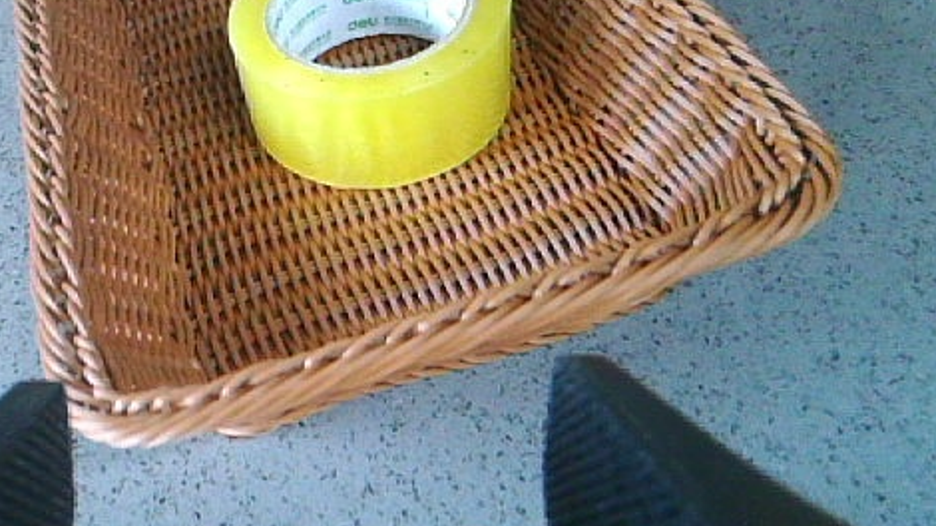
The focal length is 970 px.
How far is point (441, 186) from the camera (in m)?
0.372
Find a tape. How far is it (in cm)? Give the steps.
Location: (397, 124)
Endpoints: (235, 54), (510, 54)
Apparent size = 510 − 235 = 275 px
Actual size ≈ 10.2 cm
Distance = focal length × actual size ÷ apparent size = 970 × 10.2 ÷ 275 = 36.0 cm
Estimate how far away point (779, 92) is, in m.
0.303
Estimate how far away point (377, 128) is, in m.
0.350
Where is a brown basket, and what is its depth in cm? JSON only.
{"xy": [220, 293], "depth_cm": 35.7}
